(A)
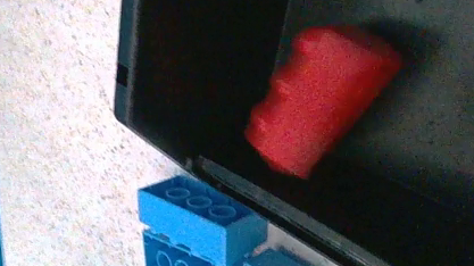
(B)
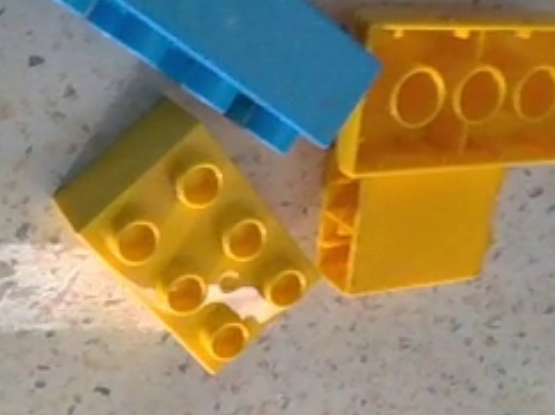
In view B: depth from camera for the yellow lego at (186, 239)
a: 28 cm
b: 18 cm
b: 18 cm
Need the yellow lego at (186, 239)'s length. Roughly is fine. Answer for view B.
5 cm
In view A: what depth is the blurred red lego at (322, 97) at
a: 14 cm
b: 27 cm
a: 14 cm
